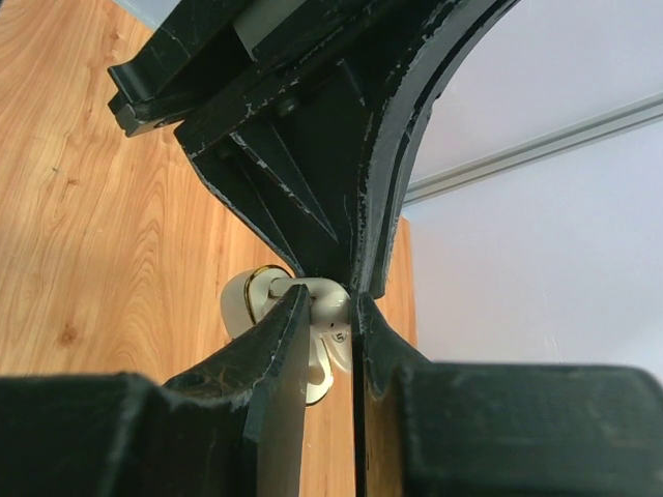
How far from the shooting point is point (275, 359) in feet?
0.290

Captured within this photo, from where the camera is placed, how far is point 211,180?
13.9 centimetres

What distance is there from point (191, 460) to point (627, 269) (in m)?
0.744

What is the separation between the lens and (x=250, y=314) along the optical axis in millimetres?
152

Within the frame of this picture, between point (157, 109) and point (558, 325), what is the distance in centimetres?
69.9

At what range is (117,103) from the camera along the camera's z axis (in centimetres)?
11.5

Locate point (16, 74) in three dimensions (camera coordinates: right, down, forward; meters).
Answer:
(-0.261, -0.145, 0.374)

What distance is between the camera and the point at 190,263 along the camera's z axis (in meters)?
0.464

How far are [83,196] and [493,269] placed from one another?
63.1cm

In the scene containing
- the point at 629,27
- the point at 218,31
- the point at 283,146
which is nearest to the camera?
the point at 218,31

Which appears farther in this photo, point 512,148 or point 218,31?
point 512,148

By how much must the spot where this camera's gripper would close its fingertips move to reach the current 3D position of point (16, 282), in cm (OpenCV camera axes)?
(-23.4, 0.8, 18.7)

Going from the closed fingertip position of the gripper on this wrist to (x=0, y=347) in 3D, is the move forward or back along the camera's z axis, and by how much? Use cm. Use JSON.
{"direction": "forward", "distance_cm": 17.0}

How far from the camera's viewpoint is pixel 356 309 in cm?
12.1

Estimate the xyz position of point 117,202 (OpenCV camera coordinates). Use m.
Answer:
(-0.197, -0.043, 0.417)

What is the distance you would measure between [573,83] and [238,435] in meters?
0.747

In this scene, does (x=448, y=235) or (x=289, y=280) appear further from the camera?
(x=448, y=235)

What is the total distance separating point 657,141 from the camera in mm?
668

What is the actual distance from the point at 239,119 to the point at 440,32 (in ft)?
0.187

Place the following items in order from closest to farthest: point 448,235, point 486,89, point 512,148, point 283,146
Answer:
point 283,146 → point 486,89 → point 512,148 → point 448,235

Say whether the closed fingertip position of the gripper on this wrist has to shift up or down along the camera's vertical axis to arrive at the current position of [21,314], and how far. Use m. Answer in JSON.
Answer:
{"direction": "down", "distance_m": 0.031}

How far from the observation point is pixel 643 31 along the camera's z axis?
0.561m

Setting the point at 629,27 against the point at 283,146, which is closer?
the point at 283,146

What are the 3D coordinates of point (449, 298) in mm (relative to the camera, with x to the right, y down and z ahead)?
(215, 91, 804)

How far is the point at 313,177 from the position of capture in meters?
0.133

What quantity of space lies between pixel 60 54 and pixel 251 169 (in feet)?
1.232

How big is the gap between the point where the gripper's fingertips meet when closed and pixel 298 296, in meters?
0.017
